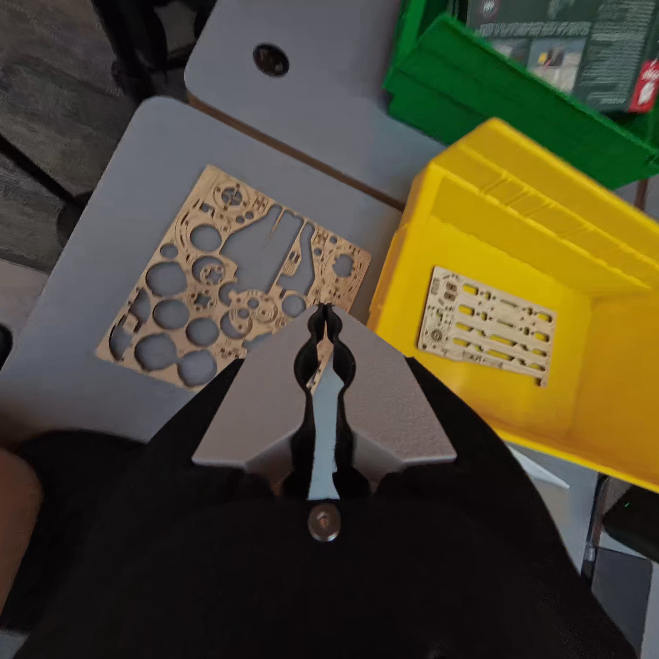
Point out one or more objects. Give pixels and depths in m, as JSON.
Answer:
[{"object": "spent sheet", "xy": [488, 326], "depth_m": 0.294}, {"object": "grey table", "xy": [64, 374], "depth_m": 0.203}, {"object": "bigger plywood sheet", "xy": [221, 281], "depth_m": 0.234}]

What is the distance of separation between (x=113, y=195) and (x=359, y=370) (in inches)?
9.94

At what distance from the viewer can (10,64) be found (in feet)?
2.687

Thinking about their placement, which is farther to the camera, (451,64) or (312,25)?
(312,25)

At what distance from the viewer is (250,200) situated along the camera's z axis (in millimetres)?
244

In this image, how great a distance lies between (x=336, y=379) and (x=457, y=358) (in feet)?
0.417

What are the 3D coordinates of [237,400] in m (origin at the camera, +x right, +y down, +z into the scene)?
(-0.027, 0.020, 0.080)

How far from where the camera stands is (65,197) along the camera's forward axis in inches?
27.20

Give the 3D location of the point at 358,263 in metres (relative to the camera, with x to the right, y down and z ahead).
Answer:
(0.028, -0.064, 0.266)

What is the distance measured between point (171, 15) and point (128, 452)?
1409mm

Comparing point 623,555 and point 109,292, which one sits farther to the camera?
point 623,555

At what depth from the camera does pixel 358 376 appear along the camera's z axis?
0.288ft

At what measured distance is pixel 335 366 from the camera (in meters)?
0.112

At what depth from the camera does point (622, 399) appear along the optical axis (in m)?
0.286

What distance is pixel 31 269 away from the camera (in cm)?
80.0

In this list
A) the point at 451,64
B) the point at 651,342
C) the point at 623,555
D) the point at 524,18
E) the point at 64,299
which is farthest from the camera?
the point at 623,555

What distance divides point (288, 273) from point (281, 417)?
0.190 m

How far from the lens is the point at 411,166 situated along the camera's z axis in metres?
0.304
